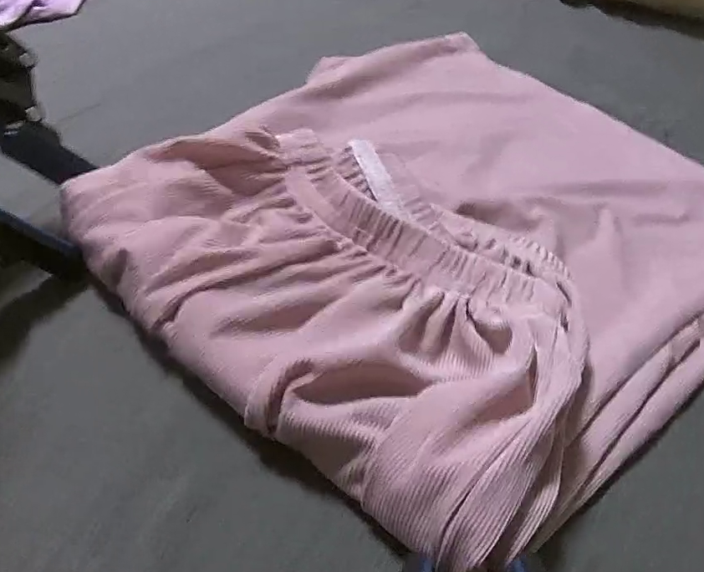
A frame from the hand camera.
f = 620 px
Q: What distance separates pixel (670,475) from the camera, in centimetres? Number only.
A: 18.7
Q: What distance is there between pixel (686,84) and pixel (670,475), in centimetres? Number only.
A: 44.3
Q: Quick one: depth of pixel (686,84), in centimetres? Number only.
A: 49.3
